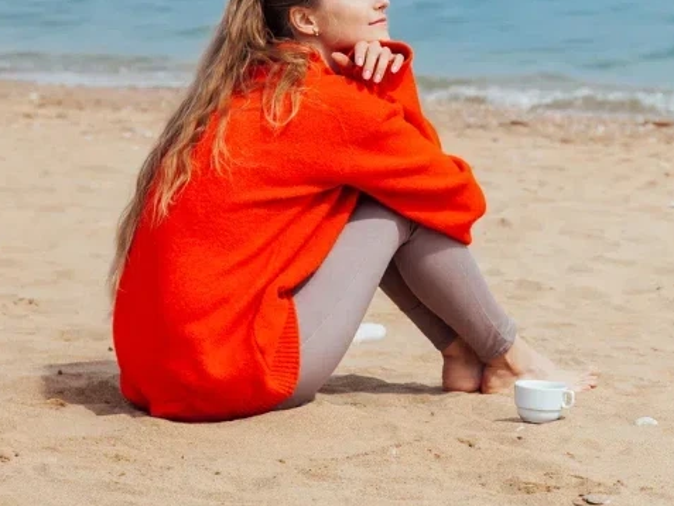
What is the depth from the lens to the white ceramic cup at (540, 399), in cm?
349.6
